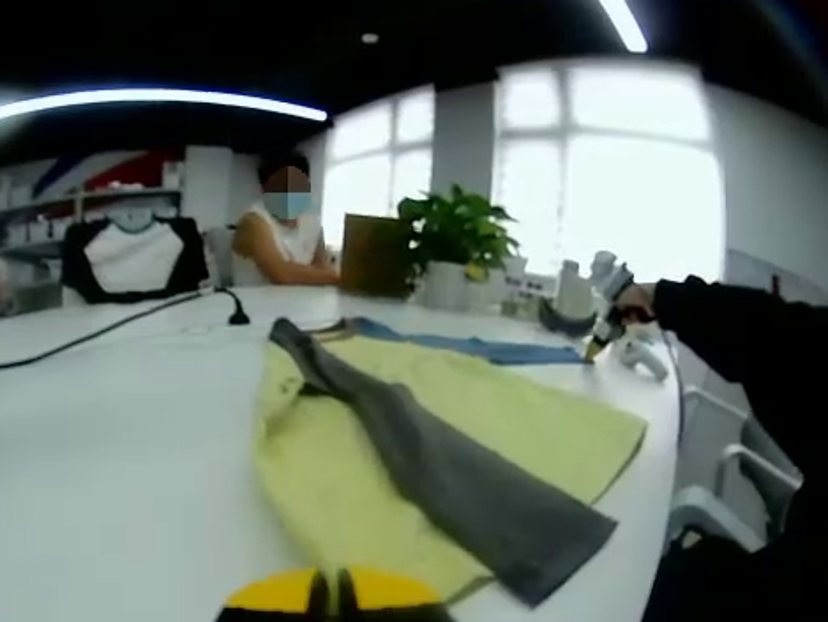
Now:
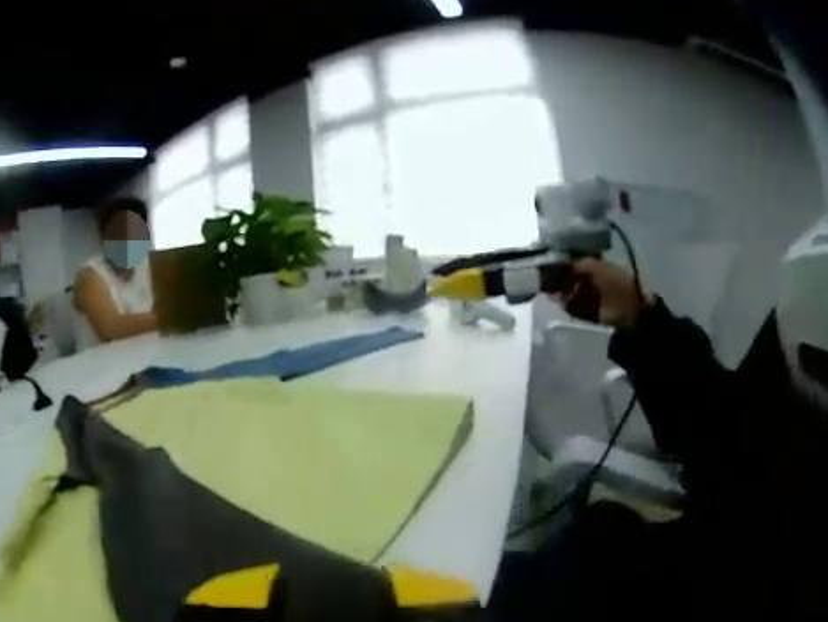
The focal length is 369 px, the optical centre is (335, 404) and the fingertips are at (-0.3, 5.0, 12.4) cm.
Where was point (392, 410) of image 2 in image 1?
[588, 412]
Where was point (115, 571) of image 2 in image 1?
[397, 470]
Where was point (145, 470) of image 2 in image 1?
[397, 399]
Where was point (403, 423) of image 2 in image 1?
[597, 424]
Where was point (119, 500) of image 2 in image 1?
[386, 415]
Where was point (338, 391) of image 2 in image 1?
[540, 384]
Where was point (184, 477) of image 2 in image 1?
[430, 415]
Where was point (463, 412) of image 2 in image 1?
[641, 430]
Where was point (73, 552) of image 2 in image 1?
[335, 448]
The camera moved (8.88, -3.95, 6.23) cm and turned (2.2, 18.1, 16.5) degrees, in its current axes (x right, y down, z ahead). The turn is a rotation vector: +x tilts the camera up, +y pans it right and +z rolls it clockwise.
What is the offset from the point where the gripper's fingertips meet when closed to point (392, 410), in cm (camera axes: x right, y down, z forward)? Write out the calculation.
In image 1: (588, 412)
Lens distortion: too large to triangulate
Depth by eye ≈ 29.4 cm
Right of the camera = (x - centre x) · depth / focal length = (392 - 335) · 29.4 / 369 = 4.5 cm
Down from the camera = (y - centre y) · depth / focal length = (410 - 404) · 29.4 / 369 = 0.5 cm
Offset = (right, down, depth) - fingertips = (4.5, 0.5, 29.4) - (-0.3, 5.0, 12.4) = (4.8, -4.5, 17.0) cm
Between the fingers? no
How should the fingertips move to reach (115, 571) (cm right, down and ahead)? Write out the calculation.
In image 1: (397, 470)
Lens distortion: too large to triangulate
Depth by eye ≈ 14.6 cm
Right of the camera ≈ -10.9 cm
Down from the camera ≈ 8.3 cm
Offset = (right, down, depth) - fingertips = (-10.9, 8.3, 14.6) - (-0.3, 5.0, 12.4) = (-10.6, 3.3, 2.2) cm
Between the fingers? no
